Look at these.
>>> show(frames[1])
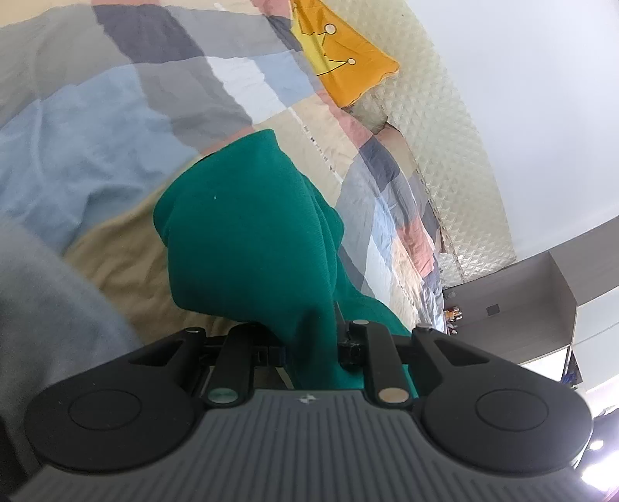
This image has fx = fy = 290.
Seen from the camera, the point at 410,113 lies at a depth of 1162 millimetres.
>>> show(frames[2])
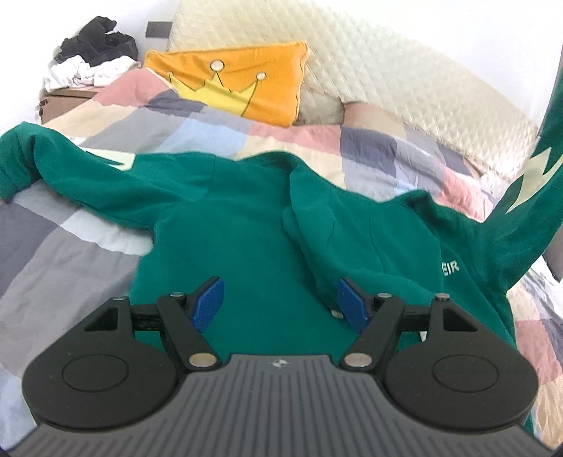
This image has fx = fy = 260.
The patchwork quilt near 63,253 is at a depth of 230 millimetres.
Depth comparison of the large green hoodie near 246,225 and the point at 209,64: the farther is the point at 209,64.
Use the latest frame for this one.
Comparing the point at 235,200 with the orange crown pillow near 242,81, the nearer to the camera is the point at 235,200.
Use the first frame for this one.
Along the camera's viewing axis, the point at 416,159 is 1262 millimetres out.
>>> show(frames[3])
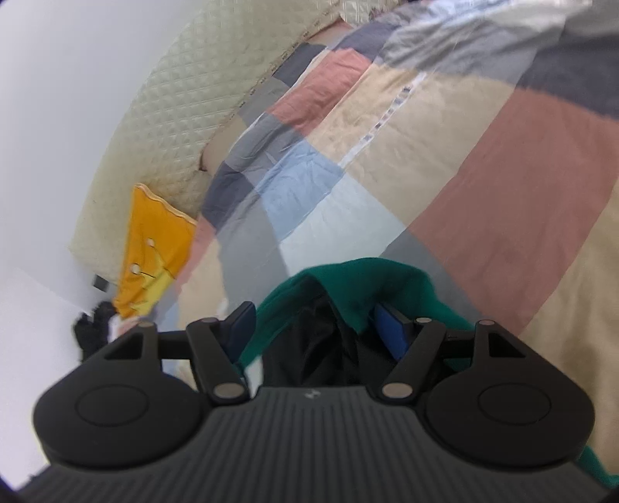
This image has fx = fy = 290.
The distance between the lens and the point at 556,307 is 144 millimetres.
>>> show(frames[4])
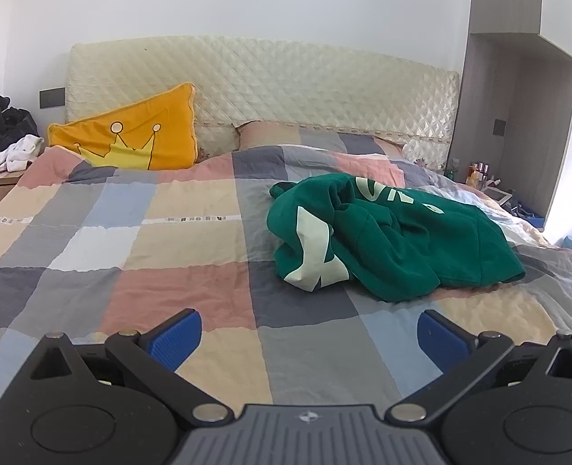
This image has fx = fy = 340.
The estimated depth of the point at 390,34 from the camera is 1349 millimetres.
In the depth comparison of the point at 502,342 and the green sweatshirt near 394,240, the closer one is the point at 502,342.
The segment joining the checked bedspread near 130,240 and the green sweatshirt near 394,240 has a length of 553 millimetres.
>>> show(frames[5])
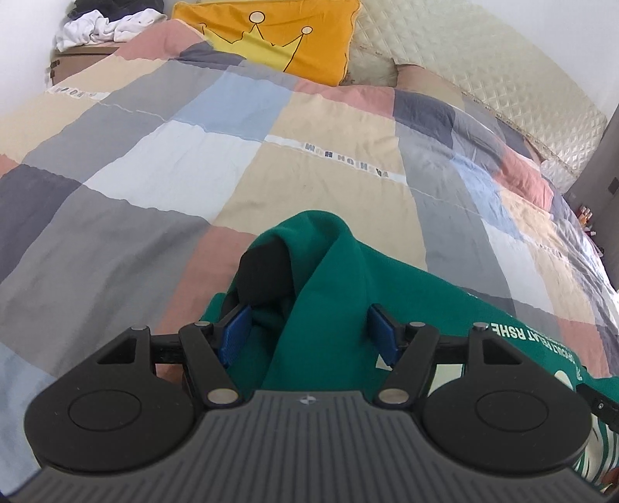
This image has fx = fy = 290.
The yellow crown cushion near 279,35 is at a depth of 695 millimetres.
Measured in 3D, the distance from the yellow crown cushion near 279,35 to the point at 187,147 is 600 millimetres.
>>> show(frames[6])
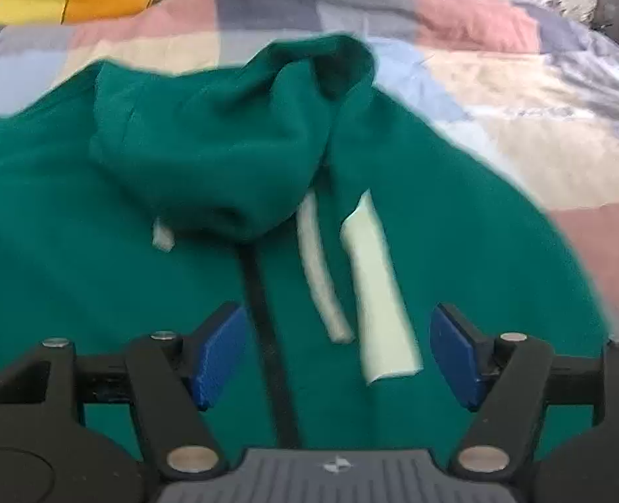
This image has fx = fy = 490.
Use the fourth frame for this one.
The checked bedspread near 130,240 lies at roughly 692 millimetres from the camera.
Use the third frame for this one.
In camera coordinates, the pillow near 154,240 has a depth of 930 millimetres.
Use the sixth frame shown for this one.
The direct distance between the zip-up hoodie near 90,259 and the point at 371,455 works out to 309 millimetres.
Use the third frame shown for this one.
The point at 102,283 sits 1282 millimetres from the camera.
